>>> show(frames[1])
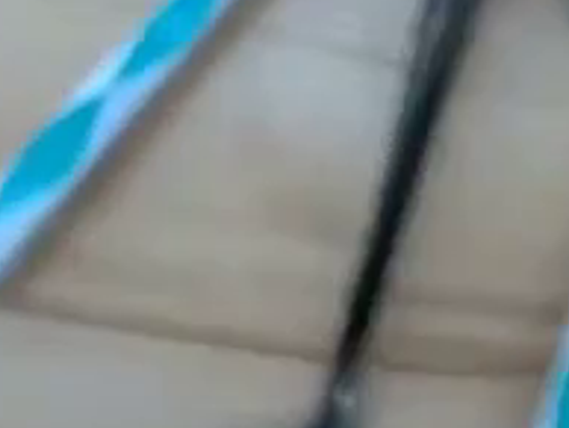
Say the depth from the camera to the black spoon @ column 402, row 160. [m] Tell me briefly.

Looks like 0.160 meters.

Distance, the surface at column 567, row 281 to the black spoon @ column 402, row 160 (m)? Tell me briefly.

About 0.034 meters, straight-line.

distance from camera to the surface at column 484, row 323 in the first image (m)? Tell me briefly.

I'd estimate 0.155 meters.

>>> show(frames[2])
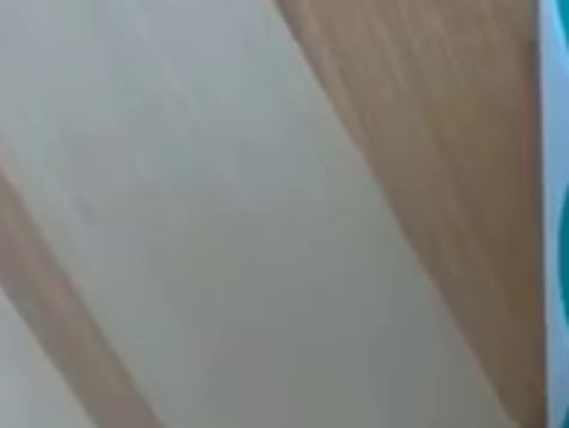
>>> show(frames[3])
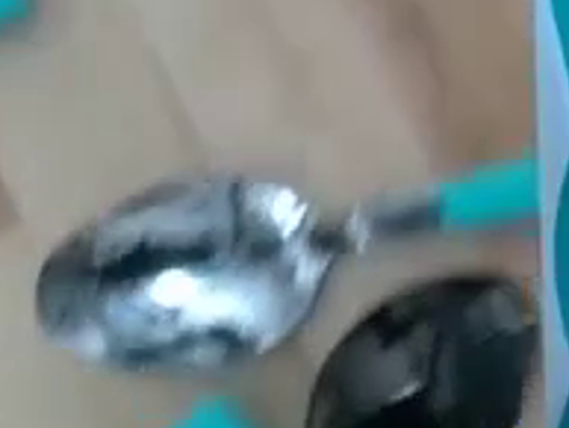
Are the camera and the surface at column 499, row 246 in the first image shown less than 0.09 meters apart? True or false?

False.

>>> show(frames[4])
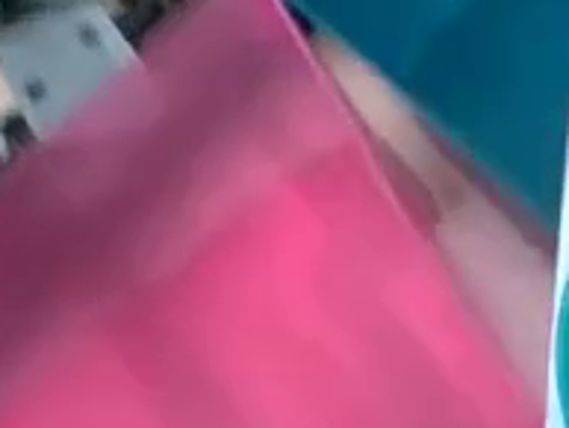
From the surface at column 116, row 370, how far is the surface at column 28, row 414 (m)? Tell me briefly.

roughly 0.042 meters

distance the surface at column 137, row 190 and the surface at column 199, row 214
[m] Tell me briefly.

I'd say 0.022 meters.

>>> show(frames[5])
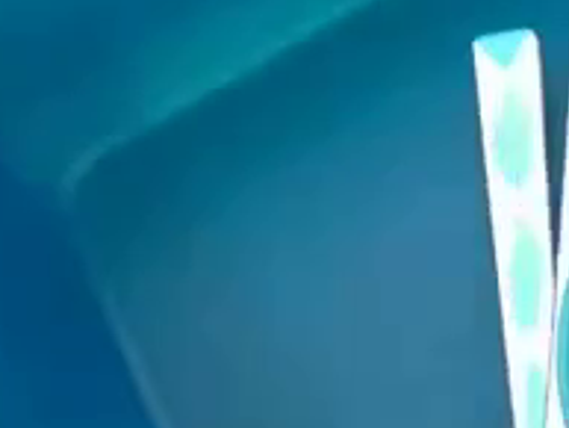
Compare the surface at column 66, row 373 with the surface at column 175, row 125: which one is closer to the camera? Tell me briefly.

I'd say the surface at column 66, row 373.

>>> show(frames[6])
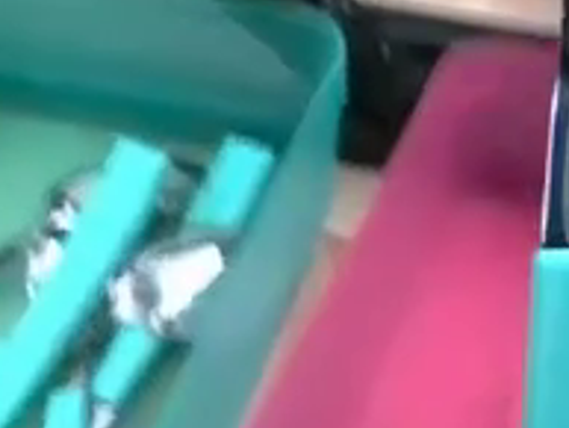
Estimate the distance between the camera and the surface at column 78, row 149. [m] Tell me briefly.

It's 0.372 meters away.

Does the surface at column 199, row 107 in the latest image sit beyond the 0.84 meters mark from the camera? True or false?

False.

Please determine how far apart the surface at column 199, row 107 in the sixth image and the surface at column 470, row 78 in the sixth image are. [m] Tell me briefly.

Roughly 0.098 meters.

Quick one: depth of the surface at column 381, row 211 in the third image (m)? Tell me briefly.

0.200 meters from the camera.

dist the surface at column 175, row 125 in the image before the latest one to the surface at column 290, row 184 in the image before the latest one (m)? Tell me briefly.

It comes to 0.043 meters.

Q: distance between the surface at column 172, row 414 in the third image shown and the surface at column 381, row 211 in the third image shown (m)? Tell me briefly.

That's roughly 0.064 meters.

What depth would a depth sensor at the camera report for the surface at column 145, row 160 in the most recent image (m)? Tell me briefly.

About 0.338 meters.

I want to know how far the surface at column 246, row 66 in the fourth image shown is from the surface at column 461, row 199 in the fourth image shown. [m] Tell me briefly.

About 0.084 meters, straight-line.

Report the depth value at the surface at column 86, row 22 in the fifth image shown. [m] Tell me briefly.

It's about 0.253 meters away.

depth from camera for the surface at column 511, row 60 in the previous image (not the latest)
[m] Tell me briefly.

Its depth is about 0.228 meters.

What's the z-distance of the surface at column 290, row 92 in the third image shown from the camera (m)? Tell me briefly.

0.210 meters, roughly.

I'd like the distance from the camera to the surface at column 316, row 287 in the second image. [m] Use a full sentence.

The surface at column 316, row 287 in the second image sits about 0.094 meters away.

